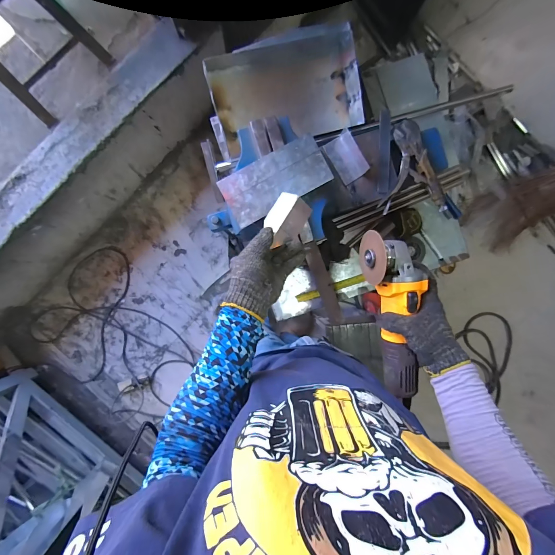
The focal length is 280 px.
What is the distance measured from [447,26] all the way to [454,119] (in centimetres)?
37.1

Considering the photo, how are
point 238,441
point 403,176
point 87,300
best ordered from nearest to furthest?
1. point 238,441
2. point 403,176
3. point 87,300

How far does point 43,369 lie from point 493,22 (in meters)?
2.372

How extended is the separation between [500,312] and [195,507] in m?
1.767

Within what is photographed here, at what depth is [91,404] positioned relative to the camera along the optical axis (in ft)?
4.148

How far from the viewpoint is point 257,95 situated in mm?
734

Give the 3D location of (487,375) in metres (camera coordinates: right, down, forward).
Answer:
(1.039, 0.485, 1.389)

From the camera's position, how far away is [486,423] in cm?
37.2

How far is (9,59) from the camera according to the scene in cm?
96.4

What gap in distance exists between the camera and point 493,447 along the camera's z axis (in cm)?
35.9

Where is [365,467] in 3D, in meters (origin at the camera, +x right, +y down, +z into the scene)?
(0.081, 0.175, 0.258)

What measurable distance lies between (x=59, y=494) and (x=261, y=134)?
142.8 centimetres

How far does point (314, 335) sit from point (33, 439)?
1175mm

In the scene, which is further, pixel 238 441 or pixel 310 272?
pixel 310 272

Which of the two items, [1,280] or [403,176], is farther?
[1,280]

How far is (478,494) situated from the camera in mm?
235

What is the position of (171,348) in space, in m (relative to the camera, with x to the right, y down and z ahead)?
(-0.494, 0.331, 1.308)

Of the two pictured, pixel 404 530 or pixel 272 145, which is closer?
pixel 404 530

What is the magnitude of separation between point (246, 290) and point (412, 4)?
149.3 cm

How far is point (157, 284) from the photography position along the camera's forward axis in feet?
4.265

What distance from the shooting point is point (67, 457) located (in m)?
1.091

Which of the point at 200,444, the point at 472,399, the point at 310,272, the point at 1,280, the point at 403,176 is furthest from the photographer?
the point at 1,280

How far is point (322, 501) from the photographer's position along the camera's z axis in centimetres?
22.4
